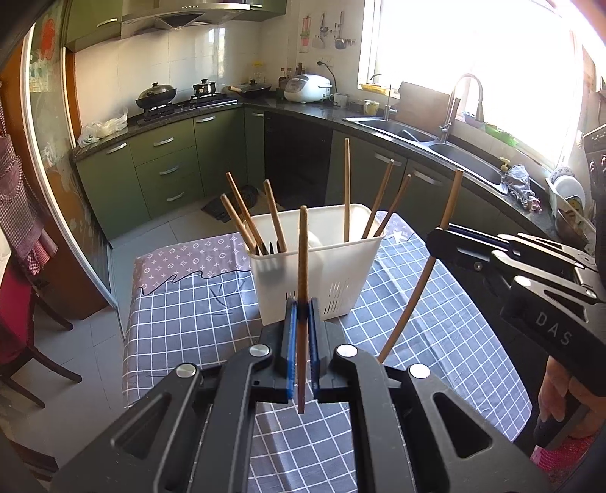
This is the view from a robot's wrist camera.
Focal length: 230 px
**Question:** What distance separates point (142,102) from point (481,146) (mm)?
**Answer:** 2172 mm.

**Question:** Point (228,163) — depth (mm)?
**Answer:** 1728 mm.

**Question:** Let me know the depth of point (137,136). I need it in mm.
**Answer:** 1102 mm.

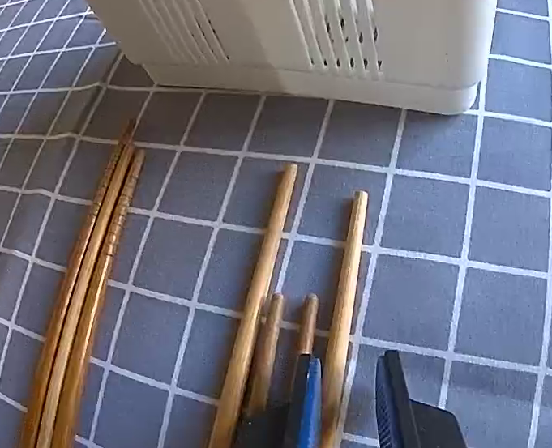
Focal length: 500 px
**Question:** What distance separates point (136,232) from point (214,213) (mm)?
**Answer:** 31 mm.

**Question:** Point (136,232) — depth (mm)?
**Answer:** 174 mm.

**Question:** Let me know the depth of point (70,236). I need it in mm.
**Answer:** 183 mm.

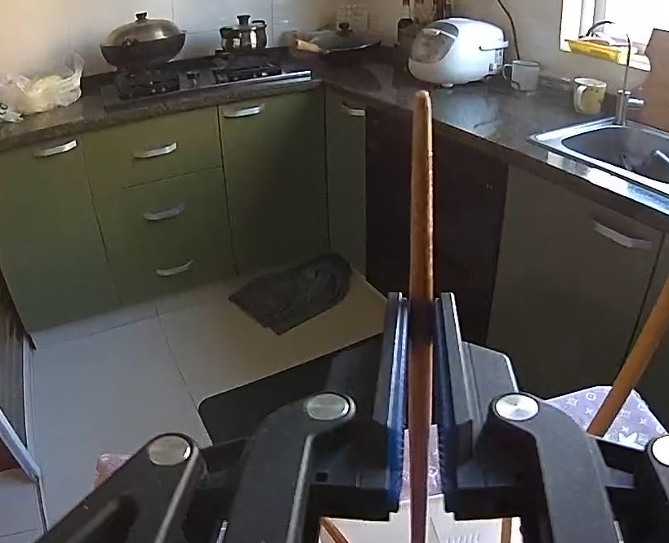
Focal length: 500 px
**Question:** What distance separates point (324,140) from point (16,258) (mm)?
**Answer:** 1222 mm.

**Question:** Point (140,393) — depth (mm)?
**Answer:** 1549 mm.

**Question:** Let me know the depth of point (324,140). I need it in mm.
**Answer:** 1844 mm.

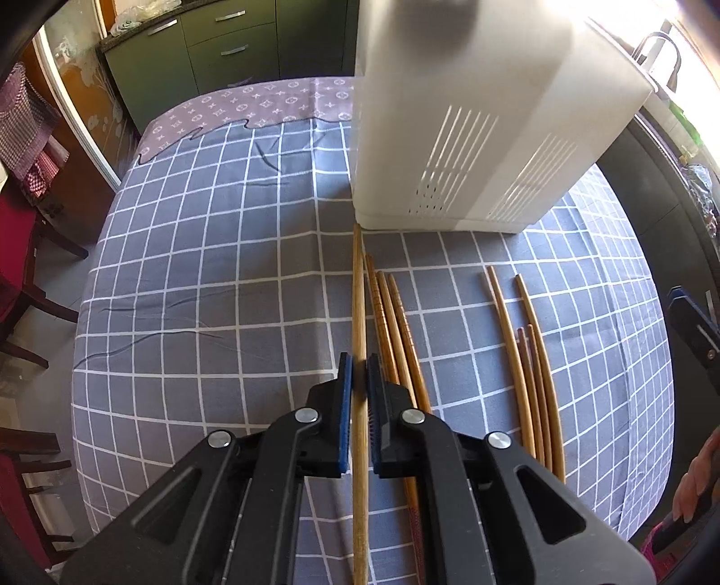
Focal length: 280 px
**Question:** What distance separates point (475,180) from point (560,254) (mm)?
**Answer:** 125 mm.

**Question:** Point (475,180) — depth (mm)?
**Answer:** 126 mm.

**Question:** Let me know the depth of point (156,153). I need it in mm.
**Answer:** 193 mm.

